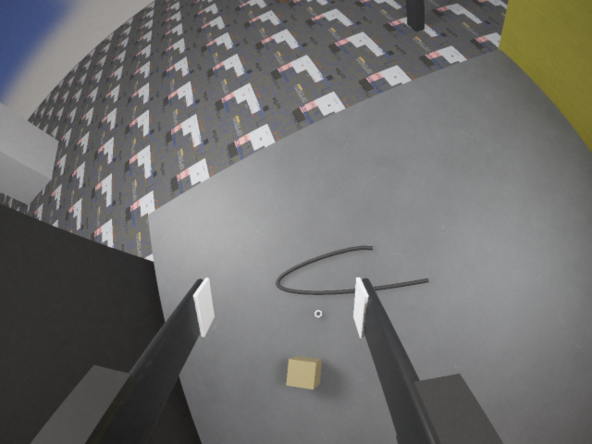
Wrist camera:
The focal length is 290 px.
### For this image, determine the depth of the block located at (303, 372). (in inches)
13 inches

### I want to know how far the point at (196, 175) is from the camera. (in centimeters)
149 centimeters

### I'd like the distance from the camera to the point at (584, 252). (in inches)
12 inches

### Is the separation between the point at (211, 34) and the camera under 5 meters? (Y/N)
Y

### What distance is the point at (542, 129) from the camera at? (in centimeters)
37 centimeters

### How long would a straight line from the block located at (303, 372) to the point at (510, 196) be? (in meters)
0.39 meters

